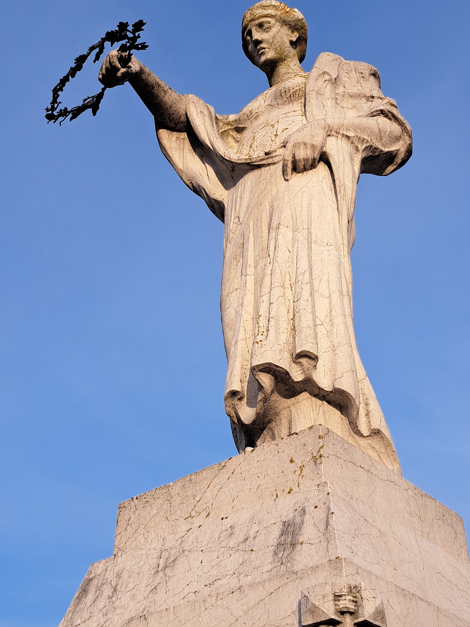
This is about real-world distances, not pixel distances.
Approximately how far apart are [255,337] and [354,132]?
1.85m

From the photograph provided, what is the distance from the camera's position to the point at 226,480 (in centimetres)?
517

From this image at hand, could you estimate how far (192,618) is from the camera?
174 inches

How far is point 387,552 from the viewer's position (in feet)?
15.1

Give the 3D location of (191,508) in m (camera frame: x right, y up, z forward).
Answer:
(-0.26, -1.15, 5.24)

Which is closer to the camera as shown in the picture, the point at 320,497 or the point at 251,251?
the point at 320,497

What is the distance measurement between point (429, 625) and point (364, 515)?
64cm

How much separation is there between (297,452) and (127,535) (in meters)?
1.35

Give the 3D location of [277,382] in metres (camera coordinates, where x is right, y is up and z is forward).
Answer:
(0.26, -0.42, 5.45)

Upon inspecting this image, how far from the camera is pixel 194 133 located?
23.3ft

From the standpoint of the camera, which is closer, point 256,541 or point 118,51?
point 256,541

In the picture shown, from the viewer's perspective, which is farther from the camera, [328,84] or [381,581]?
[328,84]

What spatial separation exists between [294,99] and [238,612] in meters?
4.19

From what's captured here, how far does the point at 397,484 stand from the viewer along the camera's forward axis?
17.1 feet

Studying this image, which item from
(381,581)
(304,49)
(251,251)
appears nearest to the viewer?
(381,581)

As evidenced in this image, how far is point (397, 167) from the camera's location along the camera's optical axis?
699 cm

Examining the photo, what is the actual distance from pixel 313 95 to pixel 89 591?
3859mm

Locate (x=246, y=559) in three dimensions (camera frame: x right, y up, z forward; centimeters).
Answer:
(6, -125, 450)

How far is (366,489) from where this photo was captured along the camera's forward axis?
4905 millimetres

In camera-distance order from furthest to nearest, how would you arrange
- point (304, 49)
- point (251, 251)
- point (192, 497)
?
point (304, 49) > point (251, 251) > point (192, 497)

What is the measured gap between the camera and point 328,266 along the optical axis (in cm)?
584

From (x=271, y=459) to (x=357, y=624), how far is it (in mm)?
1350

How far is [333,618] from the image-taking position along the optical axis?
12.3 ft
